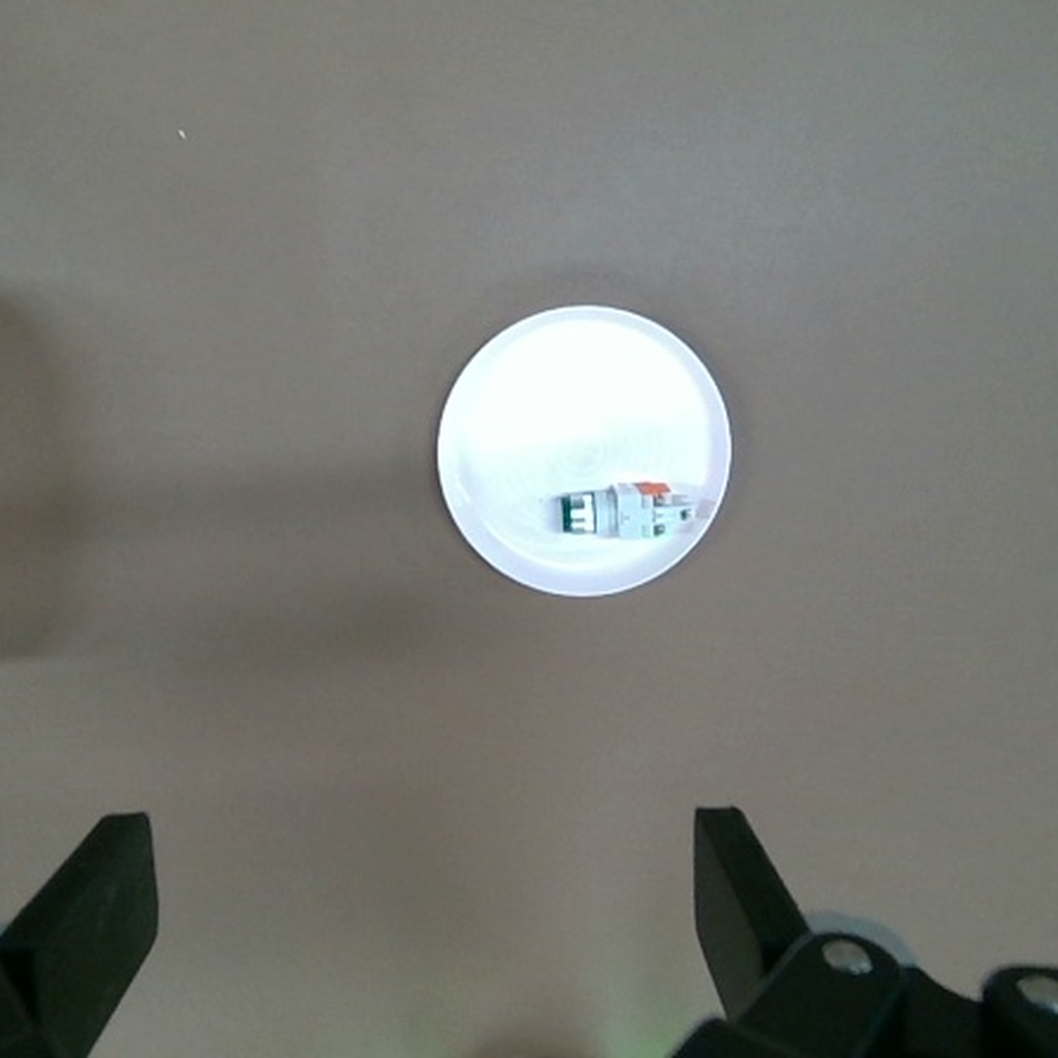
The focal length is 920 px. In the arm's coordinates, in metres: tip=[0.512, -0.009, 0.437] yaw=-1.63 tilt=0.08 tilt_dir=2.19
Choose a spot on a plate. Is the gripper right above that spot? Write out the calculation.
Plate: pixel (583, 401)
Spot straight below the gripper: (503, 474)
Gap right in the picture ≈ 0.051 m
Gap up in the picture ≈ 0.047 m
Picture right, in the arm's axes = (cos(yaw), sin(yaw)) = (cos(-1.63), sin(-1.63)) = (-0.059, -0.998)
Picture up, in the arm's axes = (-sin(yaw), cos(yaw)) = (0.998, -0.059)
Move = gap right × picture right + gap up × picture up = 0.051 × (-0.059, -0.998) + 0.047 × (0.998, -0.059) = (0.044, -0.054) m
Target = tip + move = (0.512, -0.009) + (0.044, -0.054) = (0.556, -0.063) m
Distance to move = √(0.044² + (-0.054)²) = 0.070 m
Lined up (within 0.02 m)? 0.070 ≥ 0.02, so no
